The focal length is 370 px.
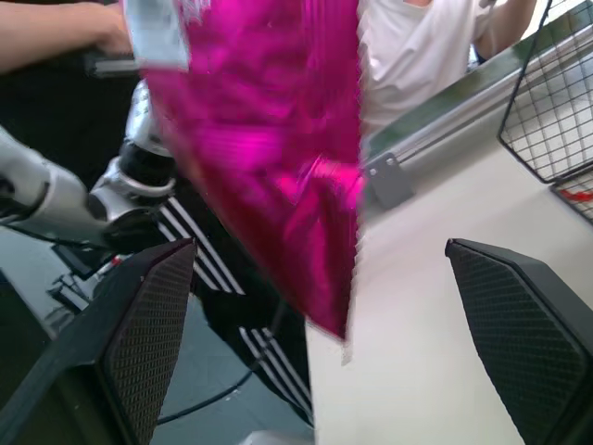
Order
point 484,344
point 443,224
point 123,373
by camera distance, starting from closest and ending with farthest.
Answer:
point 123,373 → point 484,344 → point 443,224

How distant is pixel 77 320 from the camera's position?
0.209 feet

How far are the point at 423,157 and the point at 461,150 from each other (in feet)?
0.171

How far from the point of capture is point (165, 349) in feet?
0.257

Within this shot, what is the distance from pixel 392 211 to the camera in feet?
1.463

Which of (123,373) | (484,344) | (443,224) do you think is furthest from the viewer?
(443,224)

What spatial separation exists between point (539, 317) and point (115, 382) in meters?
0.075

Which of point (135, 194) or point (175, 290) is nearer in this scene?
point (175, 290)

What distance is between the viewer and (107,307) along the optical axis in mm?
65

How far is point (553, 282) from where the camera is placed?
0.230 ft

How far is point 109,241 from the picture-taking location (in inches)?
15.00

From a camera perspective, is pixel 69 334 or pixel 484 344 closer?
pixel 69 334

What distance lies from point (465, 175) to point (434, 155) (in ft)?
0.272

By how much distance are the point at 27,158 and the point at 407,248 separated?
36.0 cm

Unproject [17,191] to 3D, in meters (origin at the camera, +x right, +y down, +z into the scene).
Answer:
(-0.229, -0.026, 0.298)

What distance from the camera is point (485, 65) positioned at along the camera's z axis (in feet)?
1.529

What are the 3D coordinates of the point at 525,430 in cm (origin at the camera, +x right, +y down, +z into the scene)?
(4.5, 4.1, 7.0)

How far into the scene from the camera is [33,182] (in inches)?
12.07

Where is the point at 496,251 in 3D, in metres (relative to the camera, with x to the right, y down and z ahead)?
(0.047, 0.007, 0.083)

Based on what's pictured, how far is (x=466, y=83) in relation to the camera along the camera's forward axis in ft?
1.505

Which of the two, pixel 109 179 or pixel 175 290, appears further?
pixel 109 179

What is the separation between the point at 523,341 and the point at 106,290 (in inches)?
3.25

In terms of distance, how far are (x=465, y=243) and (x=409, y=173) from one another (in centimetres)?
41.1
